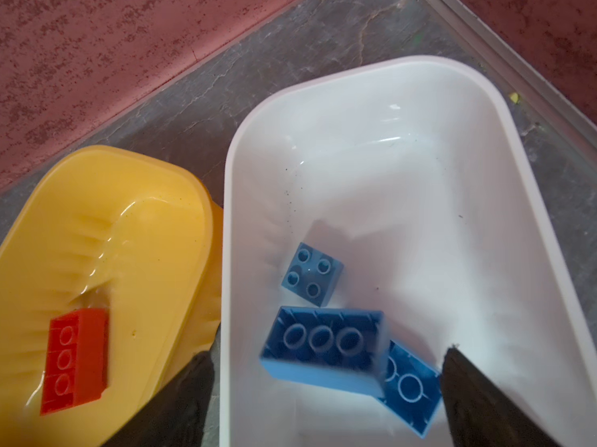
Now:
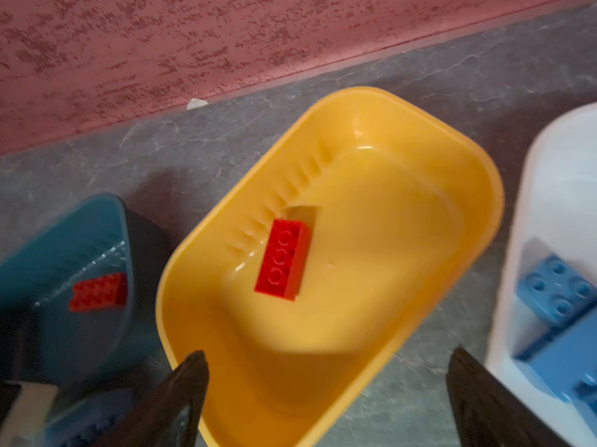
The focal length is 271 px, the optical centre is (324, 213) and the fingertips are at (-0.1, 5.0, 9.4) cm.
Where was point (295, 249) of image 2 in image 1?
[77, 342]
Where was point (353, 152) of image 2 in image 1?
[130, 208]
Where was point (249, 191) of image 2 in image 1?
out of view
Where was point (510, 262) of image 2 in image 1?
[224, 281]
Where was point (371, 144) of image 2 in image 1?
[144, 195]
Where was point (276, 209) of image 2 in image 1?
[60, 305]
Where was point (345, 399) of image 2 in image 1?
out of view
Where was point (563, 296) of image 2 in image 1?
[311, 279]
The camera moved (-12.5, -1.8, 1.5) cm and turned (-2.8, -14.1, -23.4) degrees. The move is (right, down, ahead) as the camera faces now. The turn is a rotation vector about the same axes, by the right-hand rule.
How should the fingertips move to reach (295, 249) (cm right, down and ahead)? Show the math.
Match in image 1: (77, 342)
Lens distortion: small
With the camera's turn undone = (77, 342) rotated by (2.8, 14.1, 23.4) degrees = (158, 230)
Shift in x = 158 - 295 = -137 px
Pixels from centre = 158 - 324 = -166 px
Depth = (focal length * move right - pixels from centre * move ahead) / shift = (271 * (-12.5) - (-166) * 1.5) / (-137) = (-3387.5 - (-249)) / (-137) = -3138.5 / (-137) = 22.9 cm
Right of the camera ≈ -2.4 cm
Down from the camera ≈ 2.8 cm
From the fingertips = (right, down, depth) - fingertips = (-2.4, 2.8, 22.9) - (-0.1, 5.0, 9.4) = (-2.3, -2.2, 13.5) cm
If I closed now, would that point be between the fingertips? no
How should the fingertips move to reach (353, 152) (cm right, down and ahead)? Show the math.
Match in image 1: (130, 208)
Lens distortion: small
With the camera's turn undone = (130, 208) rotated by (2.8, 14.1, 23.4) degrees = (232, 141)
Shift in x = 232 - 353 = -121 px
Pixels from centre = 232 - 324 = -92 px
Depth = (focal length * move right - pixels from centre * move ahead) / shift = (271 * (-12.5) - (-92) * 1.5) / (-121) = (-3387.5 - (-138)) / (-121) = -3249.5 / (-121) = 26.9 cm
Right of the camera ≈ 2.9 cm
Down from the camera ≈ -5.7 cm
From the fingertips = (right, down, depth) - fingertips = (2.9, -5.7, 26.9) - (-0.1, 5.0, 9.4) = (3.0, -10.7, 17.5) cm
If I closed now, would that point be between the fingertips? no
